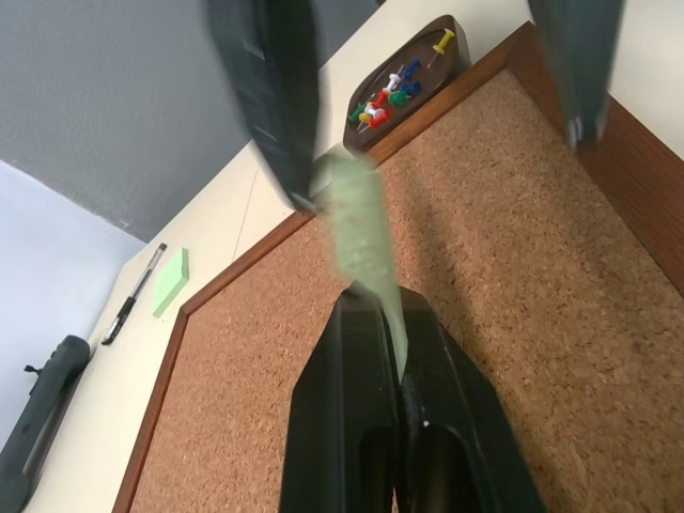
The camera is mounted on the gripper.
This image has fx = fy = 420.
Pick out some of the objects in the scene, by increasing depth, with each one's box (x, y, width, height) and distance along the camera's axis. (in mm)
- cork board: [131, 72, 553, 441]; 130 mm
- dark brown tray: [343, 15, 117, 136]; 230 mm
- push pin: [426, 29, 29, 39]; 240 mm
- push pin: [401, 81, 20, 15]; 241 mm
- push pin: [389, 90, 21, 17]; 247 mm
- push pin: [369, 109, 20, 19]; 252 mm
- green sticky note pad: [153, 248, 36, 69]; 440 mm
- black pen: [102, 244, 65, 101]; 528 mm

